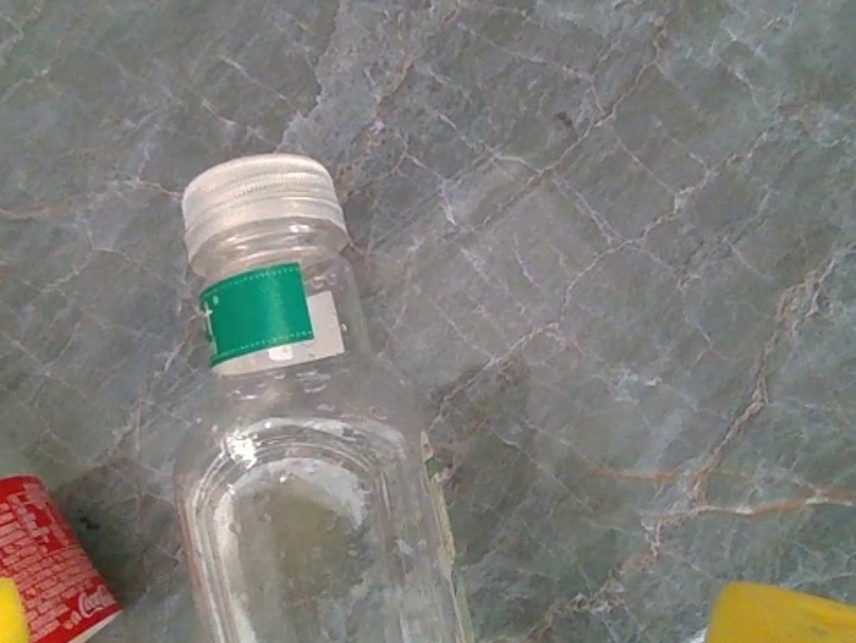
**Question:** Keeping the white-capped bottle near x=309, y=501 visible while masking the red label near x=2, y=527, from which side of the image should a card slide in: left or right?
**Answer:** Left.

**Question:** Someone behind the camera is looking at the red label near x=2, y=527. Which way should they turn their head to see the white-capped bottle near x=309, y=501, right or left?
**Answer:** Right.

